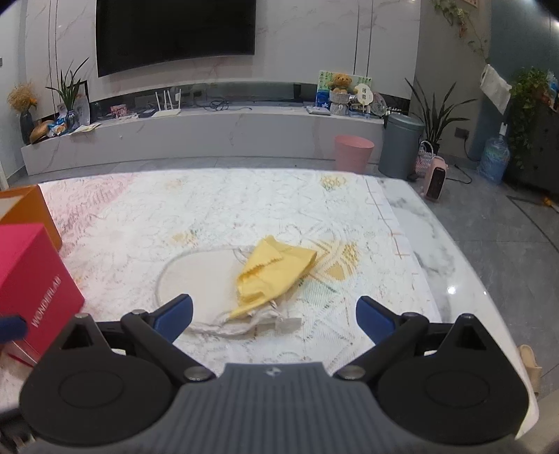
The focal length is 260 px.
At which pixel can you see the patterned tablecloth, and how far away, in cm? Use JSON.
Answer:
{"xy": [217, 210], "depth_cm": 41.2}

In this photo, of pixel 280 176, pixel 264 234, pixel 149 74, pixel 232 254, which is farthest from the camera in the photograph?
pixel 149 74

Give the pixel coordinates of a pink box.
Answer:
[31, 283]

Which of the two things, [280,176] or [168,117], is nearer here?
[280,176]

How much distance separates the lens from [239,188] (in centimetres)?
46.9

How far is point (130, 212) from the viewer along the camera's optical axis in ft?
1.311

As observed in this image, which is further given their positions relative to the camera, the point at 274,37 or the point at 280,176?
the point at 274,37

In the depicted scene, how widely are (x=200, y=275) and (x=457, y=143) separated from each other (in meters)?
2.376

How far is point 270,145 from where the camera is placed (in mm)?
1598

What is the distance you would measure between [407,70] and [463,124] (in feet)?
2.352

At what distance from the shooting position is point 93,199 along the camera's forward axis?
1.426 ft

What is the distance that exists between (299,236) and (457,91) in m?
2.154

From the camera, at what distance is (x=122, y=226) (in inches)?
14.48

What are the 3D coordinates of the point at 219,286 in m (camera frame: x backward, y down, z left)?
(-0.285, 0.059, 0.063)

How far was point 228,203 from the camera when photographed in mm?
426

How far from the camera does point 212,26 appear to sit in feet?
4.003

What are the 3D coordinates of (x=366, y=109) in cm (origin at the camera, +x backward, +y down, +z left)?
(-155.9, -84.3, -60.8)

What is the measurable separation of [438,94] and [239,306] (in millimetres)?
2168

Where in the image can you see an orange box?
[31,210]

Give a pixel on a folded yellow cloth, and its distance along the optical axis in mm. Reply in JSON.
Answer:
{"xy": [276, 269], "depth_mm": 274}

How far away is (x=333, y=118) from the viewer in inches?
58.52
